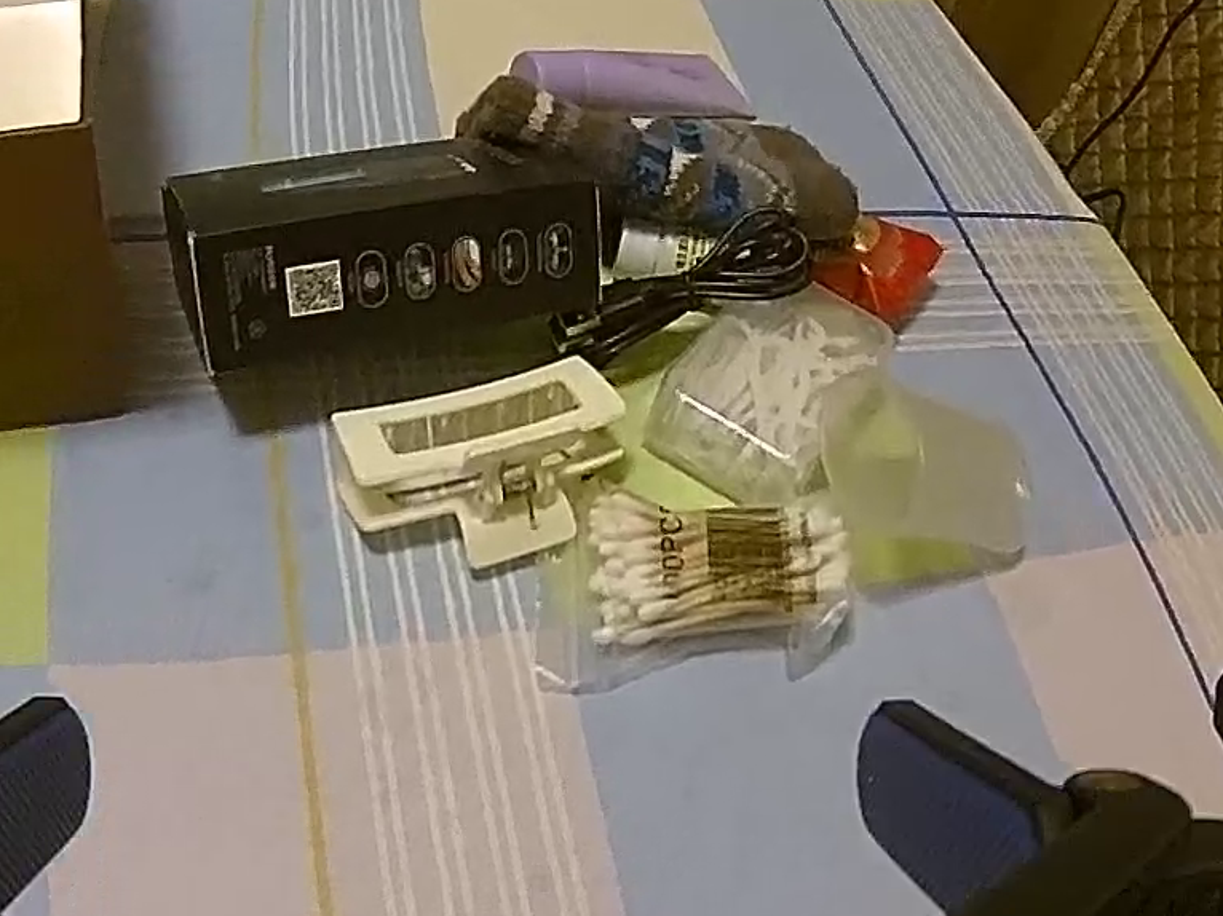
Q: Switching this landscape shot to portrait by rotating it 90 degrees to the right, is the white clip above or below the grey sock located at x=666, y=168?
A: above
Q: If you crop this photo a little at a time from the bottom edge, which of the white clip or the purple pack gets cut off first?
A: the white clip
Q: If you tore the picture into two strips with a vertical tear separating the grey sock located at x=666, y=168 from the white clip, which strip would the white clip be on, the right or left strip?
A: left
